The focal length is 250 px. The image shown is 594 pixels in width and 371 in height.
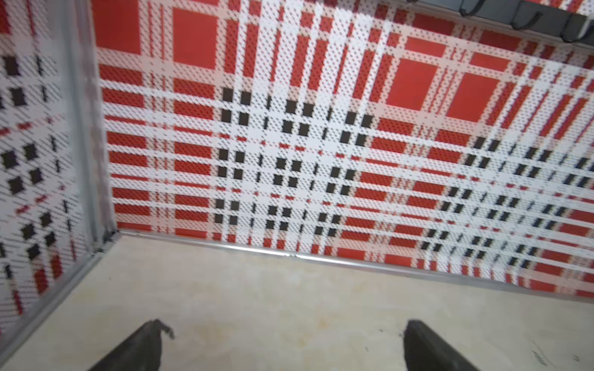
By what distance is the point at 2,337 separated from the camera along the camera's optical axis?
0.304m

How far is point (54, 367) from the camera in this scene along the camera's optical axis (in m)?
0.266

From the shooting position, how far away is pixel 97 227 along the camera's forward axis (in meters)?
0.456

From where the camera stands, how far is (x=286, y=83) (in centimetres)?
43.5

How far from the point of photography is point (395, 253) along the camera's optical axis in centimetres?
60.1

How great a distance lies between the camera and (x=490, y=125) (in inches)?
19.59

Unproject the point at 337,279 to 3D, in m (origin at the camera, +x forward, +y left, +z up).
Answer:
(0.494, -0.077, -0.171)

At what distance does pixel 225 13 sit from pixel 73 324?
464mm

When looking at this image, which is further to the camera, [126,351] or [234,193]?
[234,193]

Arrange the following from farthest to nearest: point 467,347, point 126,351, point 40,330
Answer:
point 467,347 > point 40,330 > point 126,351

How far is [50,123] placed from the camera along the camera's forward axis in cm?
34.3

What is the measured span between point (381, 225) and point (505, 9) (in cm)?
38.4

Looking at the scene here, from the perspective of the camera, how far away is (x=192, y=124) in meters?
0.443

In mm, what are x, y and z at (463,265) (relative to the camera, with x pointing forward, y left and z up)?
(623, -391, -179)

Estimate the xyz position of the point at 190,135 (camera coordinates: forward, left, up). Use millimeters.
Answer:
(450, 195, 85)

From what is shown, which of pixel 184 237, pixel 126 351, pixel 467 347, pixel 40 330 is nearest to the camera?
pixel 126 351

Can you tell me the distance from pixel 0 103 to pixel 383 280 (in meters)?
0.632

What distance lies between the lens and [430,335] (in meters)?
0.084

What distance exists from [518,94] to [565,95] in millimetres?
84

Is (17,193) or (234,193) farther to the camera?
(234,193)

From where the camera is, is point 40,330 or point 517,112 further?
point 517,112

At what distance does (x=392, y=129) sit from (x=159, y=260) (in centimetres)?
48.6

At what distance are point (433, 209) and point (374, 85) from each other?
0.937 ft
